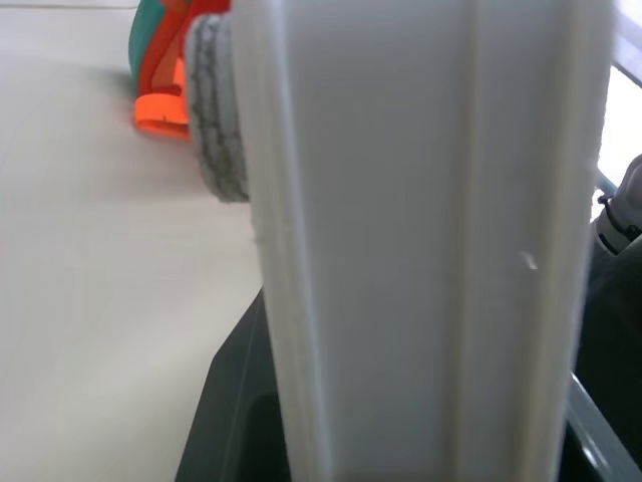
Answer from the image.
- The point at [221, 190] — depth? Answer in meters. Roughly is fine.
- Looks like 0.06 m.
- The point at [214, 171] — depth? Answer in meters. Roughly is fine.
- Looks like 0.06 m.
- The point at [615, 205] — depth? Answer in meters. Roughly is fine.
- Looks like 0.32 m.
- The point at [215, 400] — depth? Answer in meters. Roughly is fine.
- Looks like 0.06 m.
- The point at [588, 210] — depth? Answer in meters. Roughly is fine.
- Looks like 0.05 m.
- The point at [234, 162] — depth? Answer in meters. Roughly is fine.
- Looks like 0.06 m.
